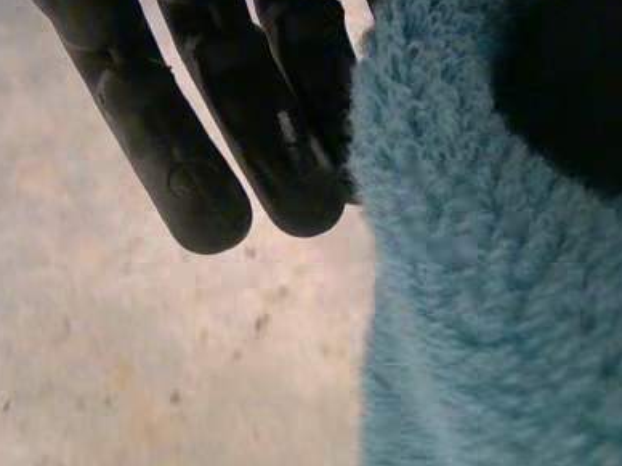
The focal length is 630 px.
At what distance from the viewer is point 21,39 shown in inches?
36.87

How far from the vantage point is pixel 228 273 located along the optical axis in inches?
25.81

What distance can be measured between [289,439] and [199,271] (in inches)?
8.04

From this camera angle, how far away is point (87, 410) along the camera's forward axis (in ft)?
1.917

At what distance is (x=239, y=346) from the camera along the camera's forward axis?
60.4 centimetres

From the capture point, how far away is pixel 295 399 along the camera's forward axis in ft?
1.856

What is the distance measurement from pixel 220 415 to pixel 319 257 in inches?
7.34

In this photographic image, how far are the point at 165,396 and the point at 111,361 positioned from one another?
0.068 metres

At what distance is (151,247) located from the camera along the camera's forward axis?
0.687m

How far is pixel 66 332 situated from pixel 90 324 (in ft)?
0.077

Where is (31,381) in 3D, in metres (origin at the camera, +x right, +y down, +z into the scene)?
(-0.257, 0.139, 0.608)

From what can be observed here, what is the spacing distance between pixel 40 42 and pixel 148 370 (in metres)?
0.564

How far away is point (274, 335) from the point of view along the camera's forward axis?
0.607 meters

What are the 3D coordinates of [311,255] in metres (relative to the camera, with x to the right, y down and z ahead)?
(0.002, 0.024, 0.656)

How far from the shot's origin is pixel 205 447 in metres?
0.550

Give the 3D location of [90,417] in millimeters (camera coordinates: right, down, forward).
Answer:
(-195, 165, 580)

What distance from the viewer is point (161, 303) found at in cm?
64.2

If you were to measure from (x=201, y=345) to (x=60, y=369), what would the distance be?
0.132 metres
